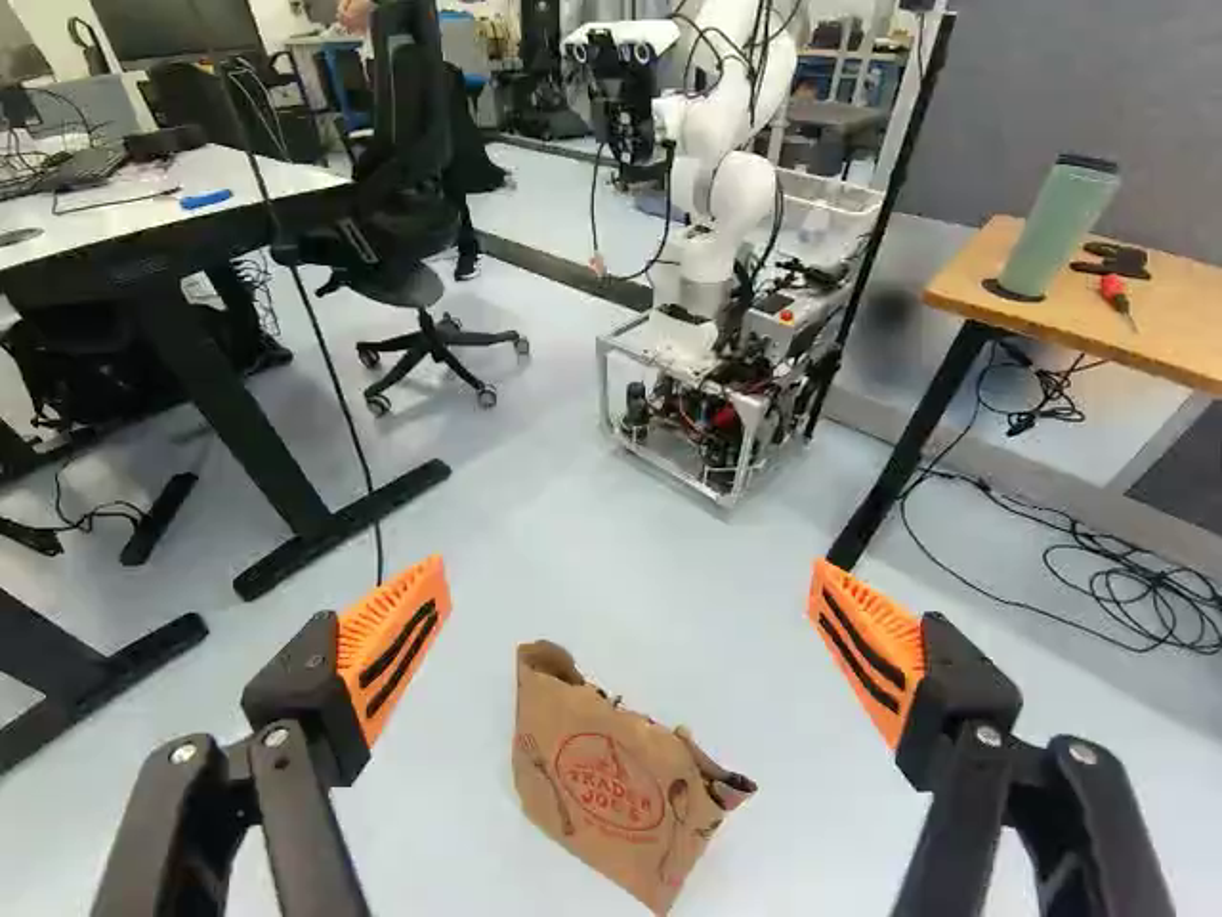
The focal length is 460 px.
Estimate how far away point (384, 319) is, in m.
2.150
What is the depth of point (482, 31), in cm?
510.5
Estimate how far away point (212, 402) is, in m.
0.814
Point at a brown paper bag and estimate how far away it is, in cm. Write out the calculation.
Location: (606, 795)
Opposite edges: (514, 707), (705, 848)
Apparent size = √((705 − 514)² + (848 − 707)²) = 237 px
Actual size ≈ 33.3 cm
Distance from the camera = focal length × actual size / apparent size = 460 × 33.3 / 237 = 64.6 cm
